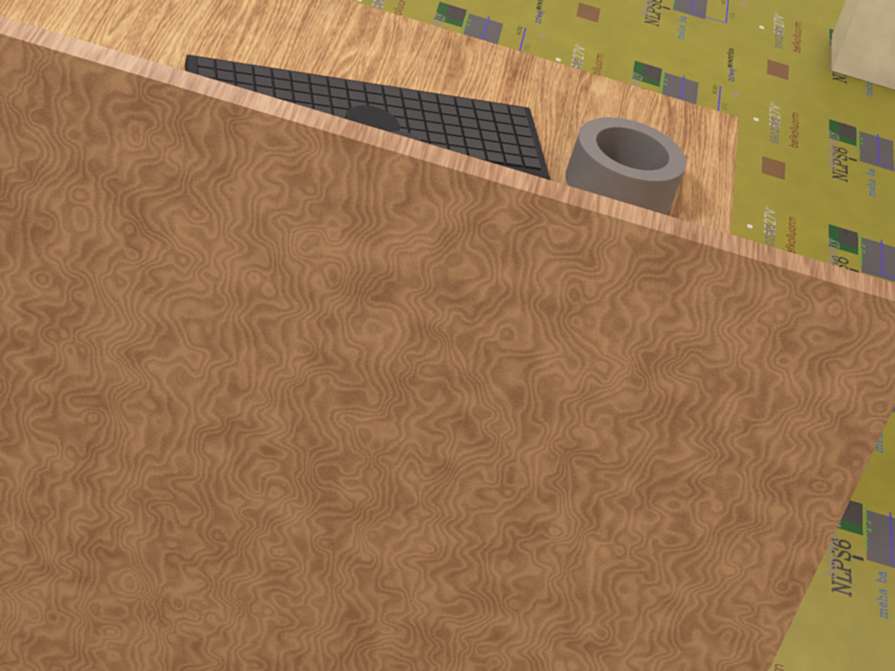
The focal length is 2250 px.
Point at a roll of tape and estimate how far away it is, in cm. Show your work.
Location: (627, 163)
Opposite edges: (574, 145), (681, 177)
Size in pixels = sqrt((681 - 574)^2 + (177 - 145)^2) = 112 px
Real size ≈ 10.9 cm
Depth = focal length * real size / size in pixels = 2250 * 10.9 / 112 = 219.0 cm
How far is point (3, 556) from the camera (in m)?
1.567
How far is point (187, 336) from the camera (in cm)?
143.8
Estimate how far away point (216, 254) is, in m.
1.399
